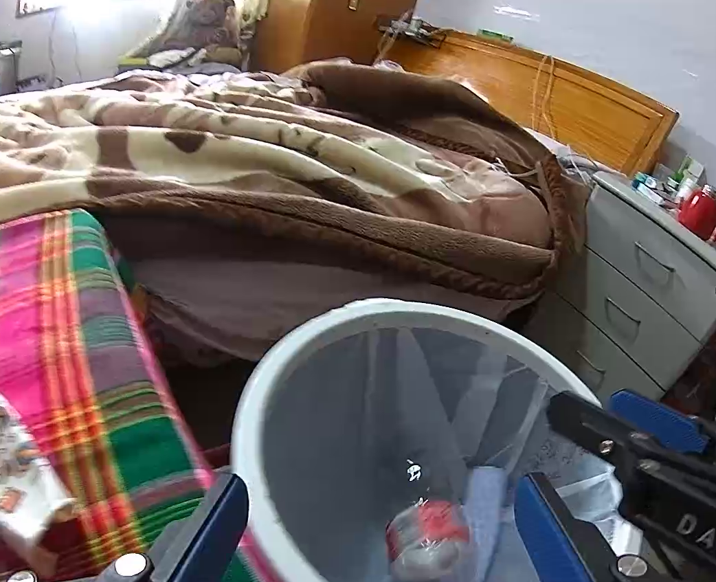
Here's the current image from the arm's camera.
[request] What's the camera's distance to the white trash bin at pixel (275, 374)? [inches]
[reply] 8.8
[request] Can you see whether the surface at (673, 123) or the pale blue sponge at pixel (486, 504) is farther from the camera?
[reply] surface at (673, 123)
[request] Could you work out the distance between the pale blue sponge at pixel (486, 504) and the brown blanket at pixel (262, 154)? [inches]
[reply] 21.5
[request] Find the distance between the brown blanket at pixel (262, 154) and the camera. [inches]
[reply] 23.9
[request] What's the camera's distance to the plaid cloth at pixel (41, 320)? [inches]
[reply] 8.6
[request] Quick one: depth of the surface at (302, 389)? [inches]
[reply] 9.8
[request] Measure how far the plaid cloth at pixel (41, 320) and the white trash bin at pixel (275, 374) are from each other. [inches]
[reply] 6.4
